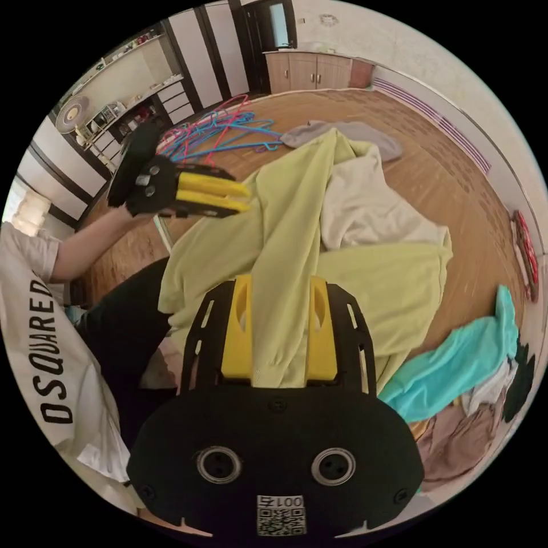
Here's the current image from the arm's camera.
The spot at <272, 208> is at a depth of 30 centimetres.
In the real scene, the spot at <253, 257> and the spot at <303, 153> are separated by 31 centimetres, point to point.
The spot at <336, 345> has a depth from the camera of 7 centimetres.
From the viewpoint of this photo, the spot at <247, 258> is 29 centimetres away.
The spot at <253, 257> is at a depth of 29 centimetres.
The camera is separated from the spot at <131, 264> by 108 centimetres.
